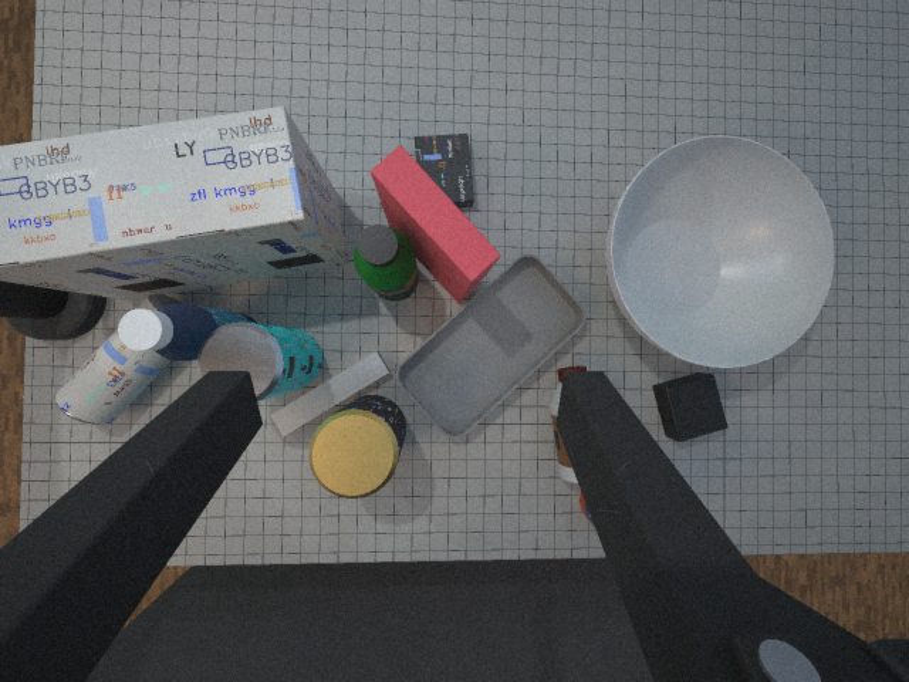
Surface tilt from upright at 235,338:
90 degrees
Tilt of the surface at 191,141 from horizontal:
0 degrees
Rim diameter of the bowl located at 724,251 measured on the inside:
218 millimetres
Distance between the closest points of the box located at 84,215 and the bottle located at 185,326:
32 millimetres
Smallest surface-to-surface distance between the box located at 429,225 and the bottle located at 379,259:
6 millimetres
